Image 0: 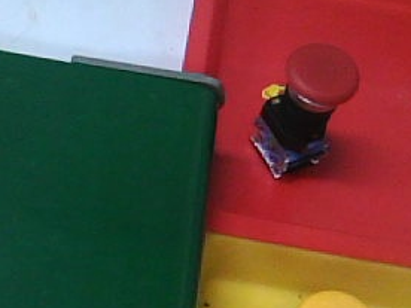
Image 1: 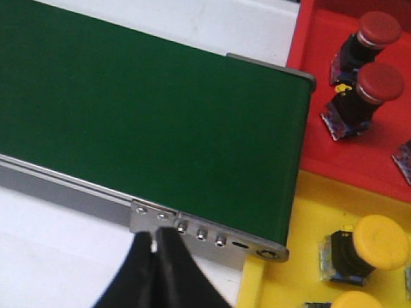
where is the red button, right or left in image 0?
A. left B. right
B
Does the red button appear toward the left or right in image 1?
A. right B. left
A
